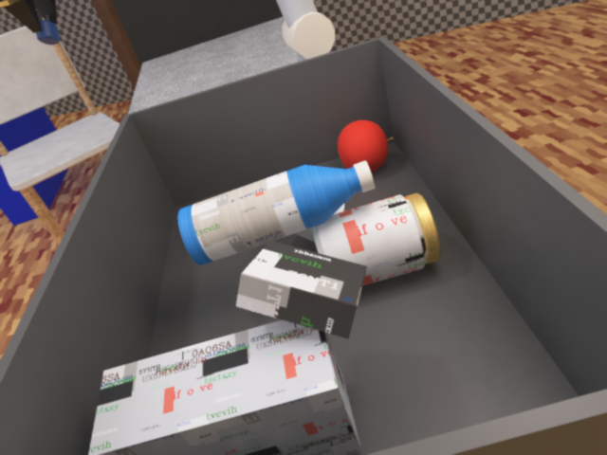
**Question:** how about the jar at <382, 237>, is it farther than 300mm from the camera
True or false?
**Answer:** true

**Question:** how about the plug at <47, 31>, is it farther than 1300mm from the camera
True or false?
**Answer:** false

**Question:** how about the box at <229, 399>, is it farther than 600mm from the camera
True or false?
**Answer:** false

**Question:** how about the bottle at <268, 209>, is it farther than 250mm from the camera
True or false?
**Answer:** true

